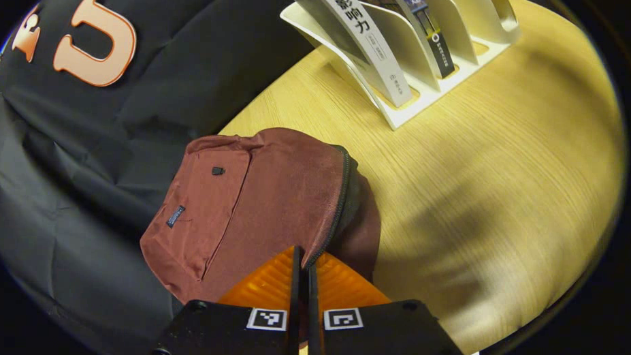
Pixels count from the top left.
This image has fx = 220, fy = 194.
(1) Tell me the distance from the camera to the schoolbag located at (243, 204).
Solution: Somewhere near 24.3 cm.
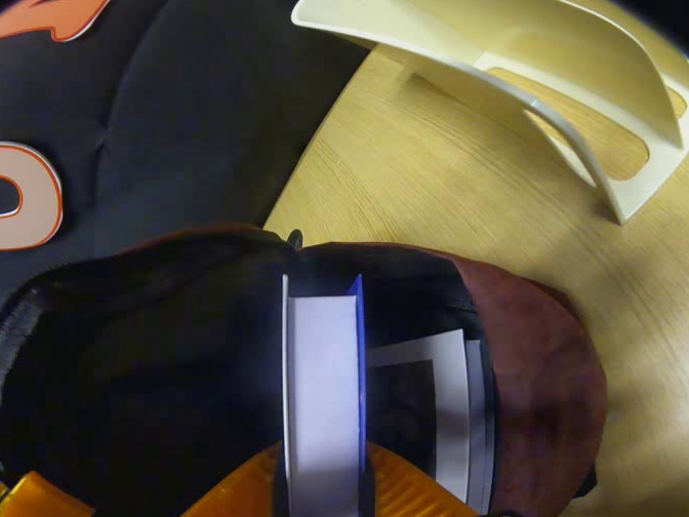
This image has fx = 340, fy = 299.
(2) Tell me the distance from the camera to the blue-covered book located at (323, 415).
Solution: Somewhere near 11.2 cm.
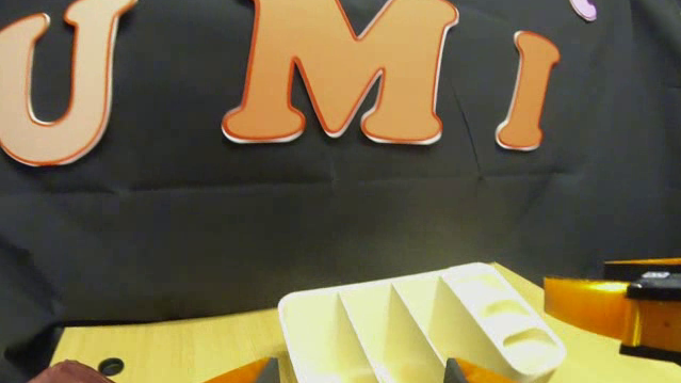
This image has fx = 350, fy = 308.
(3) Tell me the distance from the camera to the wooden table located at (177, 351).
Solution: Somewhere near 49.7 cm.
